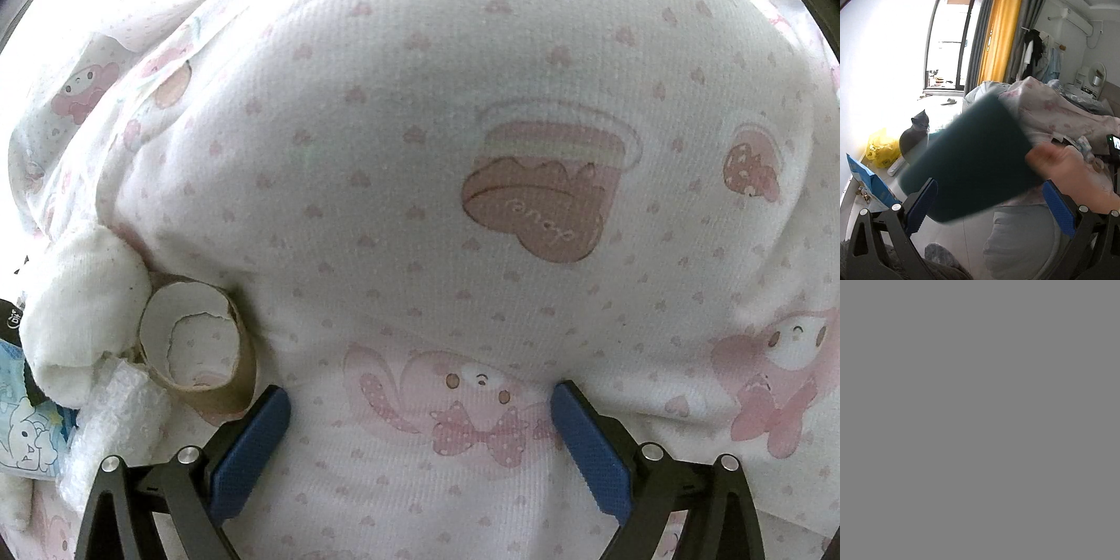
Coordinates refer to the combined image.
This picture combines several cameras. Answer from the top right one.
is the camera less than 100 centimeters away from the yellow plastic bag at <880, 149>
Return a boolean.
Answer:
True
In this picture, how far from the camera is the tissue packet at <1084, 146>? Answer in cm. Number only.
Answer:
32.5
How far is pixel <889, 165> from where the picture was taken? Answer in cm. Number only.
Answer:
73.7
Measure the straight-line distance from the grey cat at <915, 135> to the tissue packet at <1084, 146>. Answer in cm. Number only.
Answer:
80.7
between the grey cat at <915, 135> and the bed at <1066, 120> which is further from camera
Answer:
grey cat
